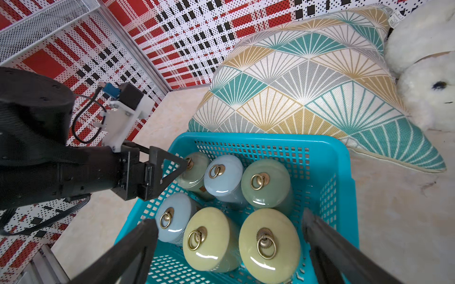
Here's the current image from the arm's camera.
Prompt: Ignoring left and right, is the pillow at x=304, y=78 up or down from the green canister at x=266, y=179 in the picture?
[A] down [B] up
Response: [B] up

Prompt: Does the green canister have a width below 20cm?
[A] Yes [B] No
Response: [A] Yes

